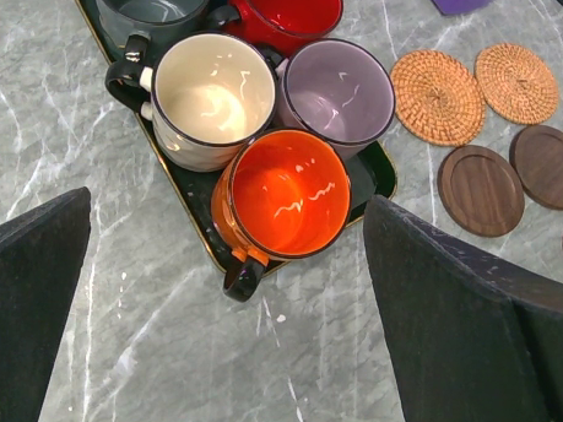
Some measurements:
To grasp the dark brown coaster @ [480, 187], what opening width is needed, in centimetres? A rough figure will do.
9 centimetres

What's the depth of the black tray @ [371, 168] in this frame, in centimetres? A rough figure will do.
44 centimetres

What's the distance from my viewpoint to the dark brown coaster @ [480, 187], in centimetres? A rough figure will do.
45 centimetres

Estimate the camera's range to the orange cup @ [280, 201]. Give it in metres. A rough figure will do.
0.40 metres

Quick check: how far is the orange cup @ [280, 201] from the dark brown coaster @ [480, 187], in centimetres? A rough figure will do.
20 centimetres

